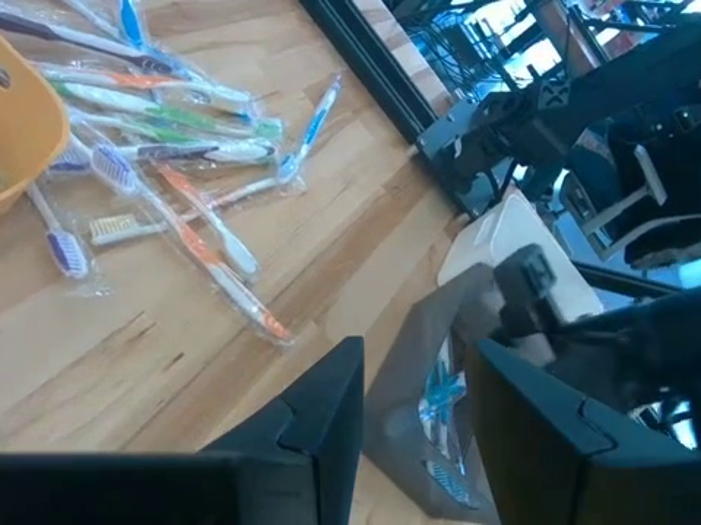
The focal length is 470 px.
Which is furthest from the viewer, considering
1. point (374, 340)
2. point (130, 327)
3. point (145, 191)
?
point (374, 340)

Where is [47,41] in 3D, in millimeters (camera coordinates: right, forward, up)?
(-210, 340, 154)

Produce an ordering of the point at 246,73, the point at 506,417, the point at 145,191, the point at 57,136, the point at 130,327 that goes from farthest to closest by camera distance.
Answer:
the point at 246,73, the point at 145,191, the point at 130,327, the point at 57,136, the point at 506,417

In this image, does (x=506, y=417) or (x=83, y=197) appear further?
(x=83, y=197)

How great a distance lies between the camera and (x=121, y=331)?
29.7 centimetres

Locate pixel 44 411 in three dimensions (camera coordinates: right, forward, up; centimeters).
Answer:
(-16.1, 25.7, -7.9)

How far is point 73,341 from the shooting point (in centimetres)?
27.9

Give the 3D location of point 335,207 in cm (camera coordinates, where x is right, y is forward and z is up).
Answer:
(-1.4, 46.1, 5.3)

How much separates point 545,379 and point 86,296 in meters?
0.29

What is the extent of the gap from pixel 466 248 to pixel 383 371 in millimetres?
176

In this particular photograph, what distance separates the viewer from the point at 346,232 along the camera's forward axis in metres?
0.46

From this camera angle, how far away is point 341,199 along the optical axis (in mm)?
472

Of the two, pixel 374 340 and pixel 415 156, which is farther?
pixel 415 156

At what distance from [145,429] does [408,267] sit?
29.3 cm

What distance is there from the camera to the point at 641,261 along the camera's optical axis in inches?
82.07

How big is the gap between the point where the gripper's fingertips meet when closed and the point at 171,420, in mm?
236

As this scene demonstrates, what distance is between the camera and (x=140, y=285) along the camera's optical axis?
31.6 cm

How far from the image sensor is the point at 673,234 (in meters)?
1.96

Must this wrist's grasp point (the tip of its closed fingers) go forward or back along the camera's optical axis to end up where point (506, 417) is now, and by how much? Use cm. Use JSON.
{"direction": "back", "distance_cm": 2.9}

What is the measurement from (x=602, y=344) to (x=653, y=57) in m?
0.28

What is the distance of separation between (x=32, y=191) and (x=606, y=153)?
216.3 centimetres

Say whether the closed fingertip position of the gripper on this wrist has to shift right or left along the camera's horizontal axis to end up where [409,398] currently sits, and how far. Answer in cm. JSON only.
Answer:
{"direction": "right", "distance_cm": 3.0}

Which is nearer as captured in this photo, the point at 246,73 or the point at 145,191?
the point at 145,191

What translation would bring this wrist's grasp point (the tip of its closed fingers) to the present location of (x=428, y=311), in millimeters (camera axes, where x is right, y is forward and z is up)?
(58, 340, -27)

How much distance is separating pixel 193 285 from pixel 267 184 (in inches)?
4.70

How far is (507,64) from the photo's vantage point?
8.896 feet

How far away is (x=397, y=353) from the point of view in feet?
1.41
